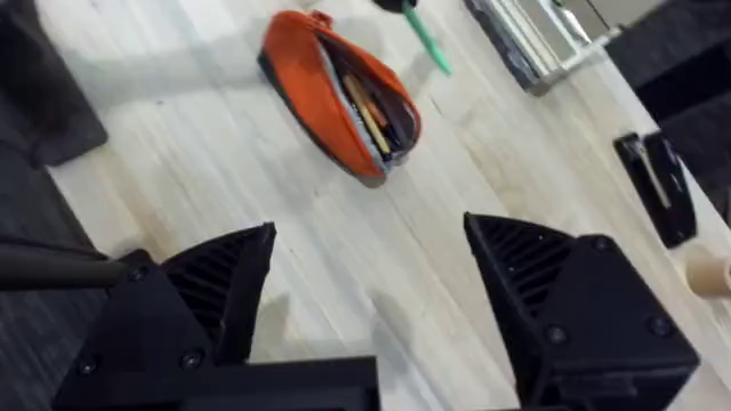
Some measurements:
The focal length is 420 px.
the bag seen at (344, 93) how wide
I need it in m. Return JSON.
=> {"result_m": 0.121}
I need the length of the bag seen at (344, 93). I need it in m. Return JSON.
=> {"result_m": 0.229}
